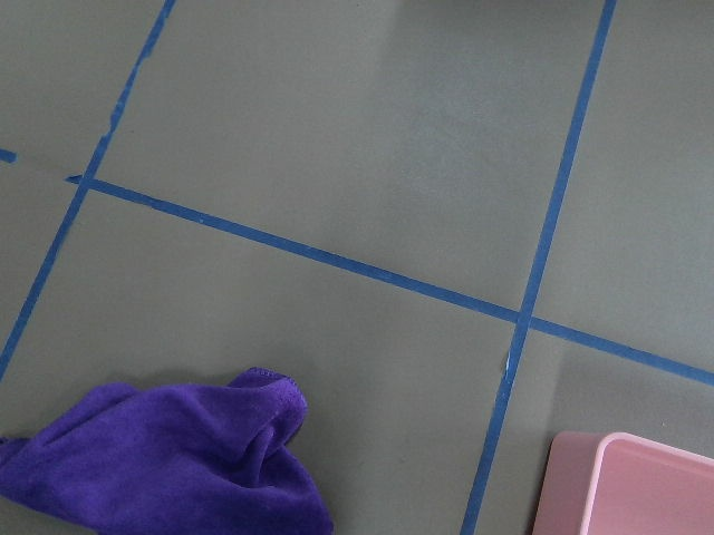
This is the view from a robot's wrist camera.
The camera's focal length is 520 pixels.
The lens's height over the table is 430 mm.
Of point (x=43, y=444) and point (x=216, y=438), point (x=43, y=444) is higher.
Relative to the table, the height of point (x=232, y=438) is 25 mm.
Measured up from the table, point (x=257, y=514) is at 25 mm.
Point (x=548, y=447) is 0 mm above the table.
